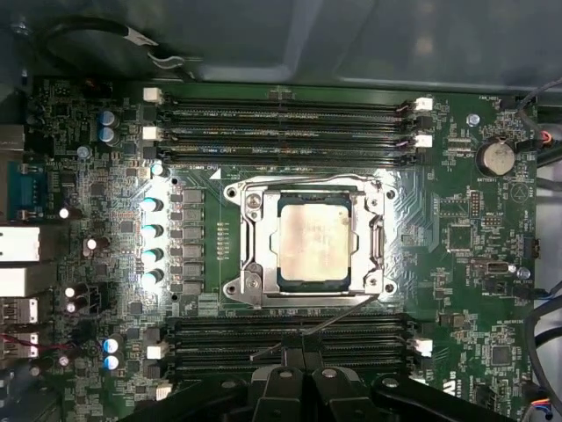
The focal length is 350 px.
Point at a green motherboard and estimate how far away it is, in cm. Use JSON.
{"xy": [440, 164], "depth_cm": 21.3}
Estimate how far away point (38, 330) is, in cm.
18.1
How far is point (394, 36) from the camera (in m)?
0.151
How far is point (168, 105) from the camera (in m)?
0.190
